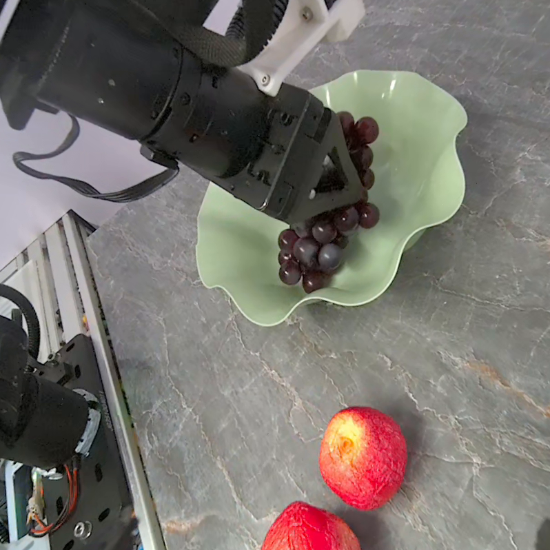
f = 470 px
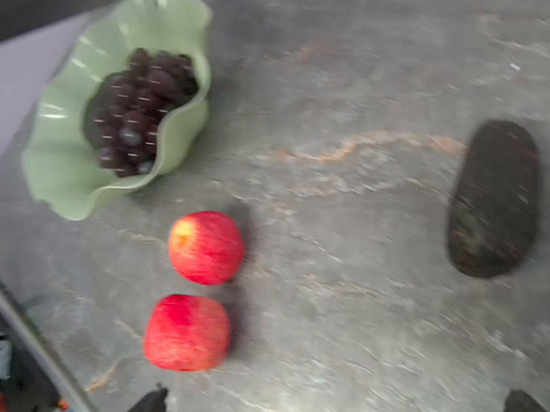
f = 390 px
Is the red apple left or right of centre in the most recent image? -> left
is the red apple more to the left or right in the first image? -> right
